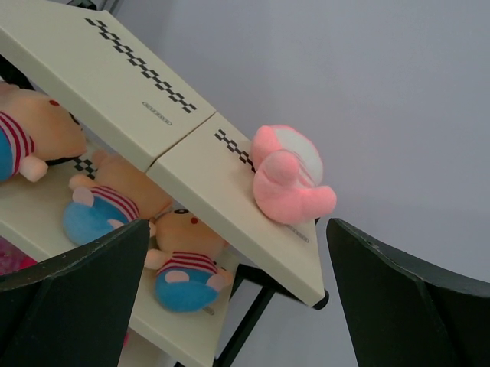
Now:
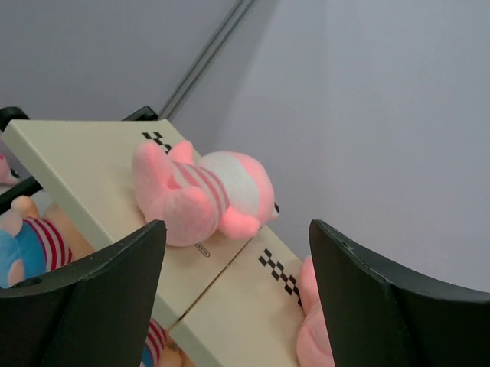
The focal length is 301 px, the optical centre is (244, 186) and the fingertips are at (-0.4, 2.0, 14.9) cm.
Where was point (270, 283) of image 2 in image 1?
[227, 153]
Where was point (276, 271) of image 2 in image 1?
[231, 146]
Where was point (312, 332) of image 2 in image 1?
[264, 170]
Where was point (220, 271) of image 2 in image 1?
[183, 136]
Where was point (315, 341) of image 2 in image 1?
[265, 175]
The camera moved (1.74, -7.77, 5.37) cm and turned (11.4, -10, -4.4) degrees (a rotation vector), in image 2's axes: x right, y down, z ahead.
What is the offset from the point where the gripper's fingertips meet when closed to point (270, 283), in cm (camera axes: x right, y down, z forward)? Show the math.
Match in image 1: (227, 153)
Lens distortion: small
Corrected for the turn = (227, 153) rotated by (-11.4, 10, 4.4) degrees = (280, 214)
Parallax in y = 214 - 283 = -69 px
Pixels from centre = 214 - 186 = 28 px
Depth = (focal length * move down - pixels from centre * move ahead) / parallax = (301 * (-7.77) - 28 * 5.37) / (-69) = (-2338.77 - 150.36) / (-69) = -2489.13 / (-69) = 36.1 cm
Right of the camera = (x - centre x) * depth / focal length = (270 - 244) * 36.1 / 301 = 3.1 cm
Down from the camera = (y - centre y) * depth / focal length = (283 - 186) * 36.1 / 301 = 11.6 cm
From the fingertips = (right, down, depth) - fingertips = (3.1, 11.6, 36.1) - (-0.4, 2.0, 14.9) = (3.5, 9.6, 21.2) cm
Between the fingers? no
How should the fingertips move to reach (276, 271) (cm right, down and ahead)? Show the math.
Match in image 1: (231, 146)
Lens distortion: small
Corrected for the turn = (231, 146) rotated by (-11.4, 10, 4.4) degrees = (285, 207)
Parallax in y = 207 - 271 = -64 px
Pixels from centre = 207 - 186 = 21 px
Depth = (focal length * move down - pixels from centre * move ahead) / parallax = (301 * (-7.77) - 21 * 5.37) / (-64) = (-2338.77 - 112.77) / (-64) = -2451.54 / (-64) = 38.3 cm
Right of the camera: about 4.1 cm
Down from the camera: about 11.0 cm
From the fingertips = (right, down, depth) - fingertips = (4.1, 11.0, 38.3) - (-0.4, 2.0, 14.9) = (4.5, 9.0, 23.4) cm
Between the fingers? no
